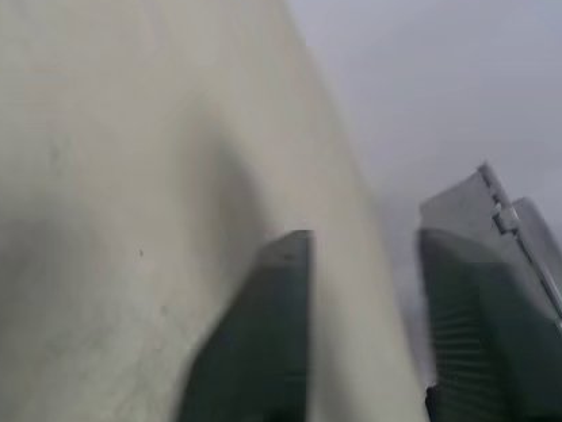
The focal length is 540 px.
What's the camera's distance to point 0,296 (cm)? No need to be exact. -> Close to 9 centimeters.
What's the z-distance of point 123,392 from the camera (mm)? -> Roughly 105 millimeters.
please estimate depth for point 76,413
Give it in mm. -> The depth is 94 millimeters.
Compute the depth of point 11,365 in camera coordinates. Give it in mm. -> 89 millimeters or so.
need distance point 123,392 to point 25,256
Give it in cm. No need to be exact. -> Approximately 3 centimeters.
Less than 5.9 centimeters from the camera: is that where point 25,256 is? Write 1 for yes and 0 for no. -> 0
